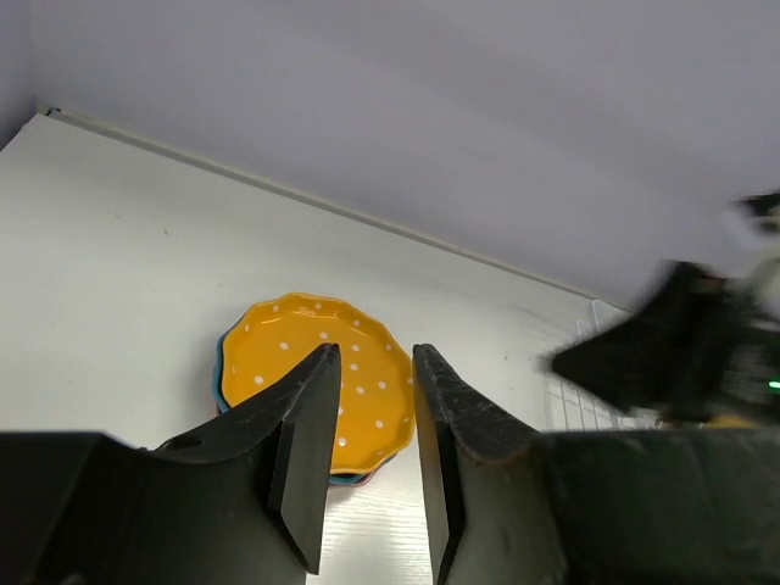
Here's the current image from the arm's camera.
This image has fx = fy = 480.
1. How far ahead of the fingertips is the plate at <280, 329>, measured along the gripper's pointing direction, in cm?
about 19.1 centimeters
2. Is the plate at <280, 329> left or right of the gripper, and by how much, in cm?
left 10.4 centimeters
